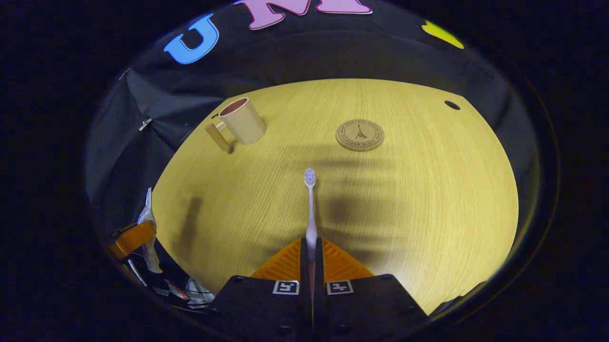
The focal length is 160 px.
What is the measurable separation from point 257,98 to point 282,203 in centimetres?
47.9

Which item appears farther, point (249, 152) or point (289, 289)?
point (249, 152)

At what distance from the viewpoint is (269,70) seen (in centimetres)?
43.1

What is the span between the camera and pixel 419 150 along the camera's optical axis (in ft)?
0.669

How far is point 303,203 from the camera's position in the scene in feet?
0.694

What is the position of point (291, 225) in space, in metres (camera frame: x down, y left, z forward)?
(0.078, 0.019, 0.197)

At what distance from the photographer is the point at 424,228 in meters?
0.141

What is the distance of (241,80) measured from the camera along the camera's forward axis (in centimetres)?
49.1

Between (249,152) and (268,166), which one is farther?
(249,152)

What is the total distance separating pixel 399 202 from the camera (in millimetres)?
173

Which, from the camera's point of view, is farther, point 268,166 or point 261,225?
point 268,166

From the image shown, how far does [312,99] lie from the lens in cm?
37.2

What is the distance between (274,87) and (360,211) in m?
0.599

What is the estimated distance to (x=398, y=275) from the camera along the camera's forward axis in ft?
0.389

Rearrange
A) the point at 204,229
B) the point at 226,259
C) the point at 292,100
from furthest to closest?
the point at 292,100
the point at 204,229
the point at 226,259

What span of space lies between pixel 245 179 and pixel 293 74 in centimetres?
47.0

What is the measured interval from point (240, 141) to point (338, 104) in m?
0.254

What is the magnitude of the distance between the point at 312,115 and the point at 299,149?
119 mm

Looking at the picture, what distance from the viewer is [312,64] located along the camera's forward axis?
38.6cm

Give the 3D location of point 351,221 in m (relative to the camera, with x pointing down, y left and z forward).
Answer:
(0.067, -0.058, 0.179)

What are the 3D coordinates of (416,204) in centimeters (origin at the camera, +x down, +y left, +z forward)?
(4.6, -14.9, 16.3)

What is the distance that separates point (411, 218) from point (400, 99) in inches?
13.03

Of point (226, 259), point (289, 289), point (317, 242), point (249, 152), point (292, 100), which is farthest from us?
point (292, 100)
